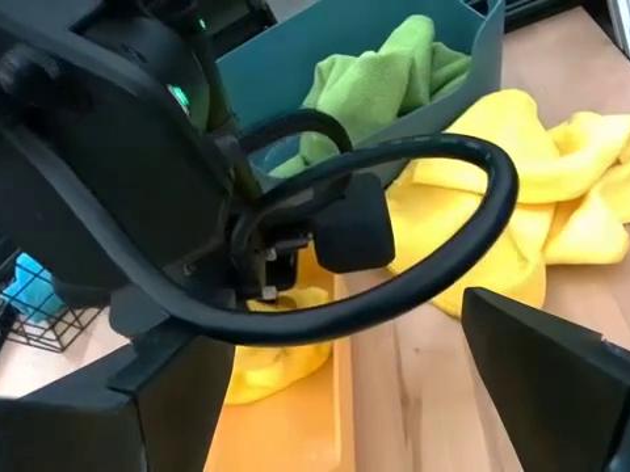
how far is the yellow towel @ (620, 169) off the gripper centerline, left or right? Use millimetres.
201 millimetres to the right

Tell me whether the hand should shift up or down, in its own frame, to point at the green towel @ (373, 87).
up

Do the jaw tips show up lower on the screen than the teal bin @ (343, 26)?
yes

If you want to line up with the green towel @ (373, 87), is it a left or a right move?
right

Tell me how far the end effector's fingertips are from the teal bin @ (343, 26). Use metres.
0.408 metres

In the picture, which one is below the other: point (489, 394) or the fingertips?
point (489, 394)

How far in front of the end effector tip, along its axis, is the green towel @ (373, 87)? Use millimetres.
252 millimetres

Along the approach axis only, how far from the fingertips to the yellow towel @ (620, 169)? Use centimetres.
19.2 centimetres

